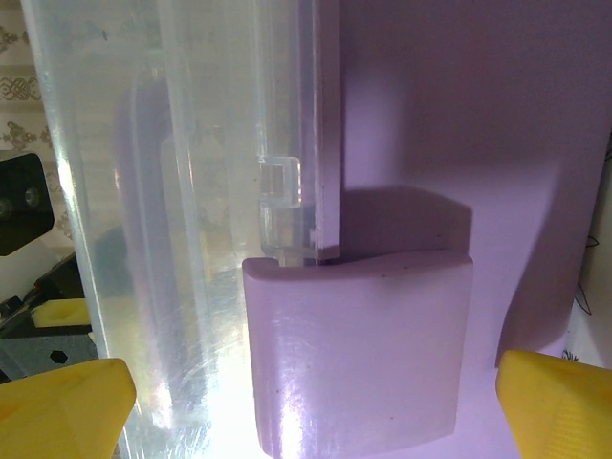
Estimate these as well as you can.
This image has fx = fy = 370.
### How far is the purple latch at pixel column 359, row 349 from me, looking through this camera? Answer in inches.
3.1 in

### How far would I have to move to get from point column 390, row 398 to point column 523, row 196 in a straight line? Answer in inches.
2.1 in

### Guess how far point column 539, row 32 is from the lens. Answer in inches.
2.9 in

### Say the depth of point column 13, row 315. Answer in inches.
6.6 in

